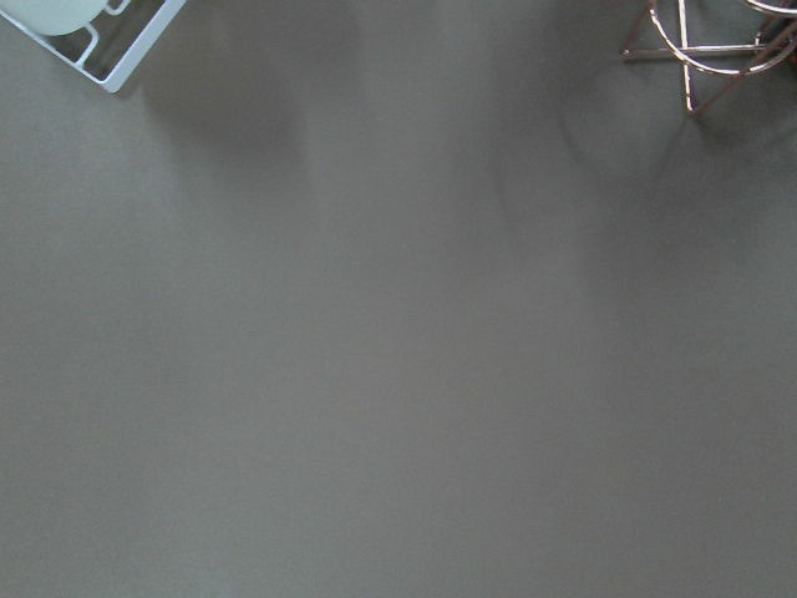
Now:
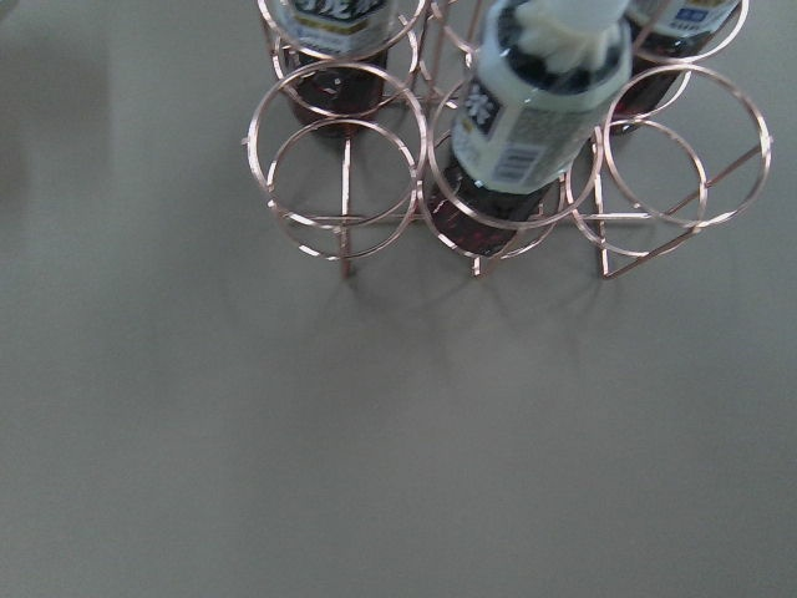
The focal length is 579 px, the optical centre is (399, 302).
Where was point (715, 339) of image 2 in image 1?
out of view
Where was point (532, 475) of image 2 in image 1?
out of view
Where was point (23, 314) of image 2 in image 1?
[296, 192]
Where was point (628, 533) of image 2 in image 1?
out of view
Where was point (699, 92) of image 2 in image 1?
out of view
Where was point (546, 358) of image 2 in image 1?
out of view
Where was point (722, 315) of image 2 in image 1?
out of view
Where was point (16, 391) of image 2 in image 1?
[295, 267]
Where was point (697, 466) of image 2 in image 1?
out of view
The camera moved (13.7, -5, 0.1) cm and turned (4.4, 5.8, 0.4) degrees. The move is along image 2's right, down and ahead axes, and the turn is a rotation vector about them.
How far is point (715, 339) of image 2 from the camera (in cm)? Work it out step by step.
Match in image 1: out of view, so can't triangulate
Depth ~ 38.9 cm
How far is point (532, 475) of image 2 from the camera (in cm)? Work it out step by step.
Match in image 1: out of view, so can't triangulate
Depth ~ 36.9 cm
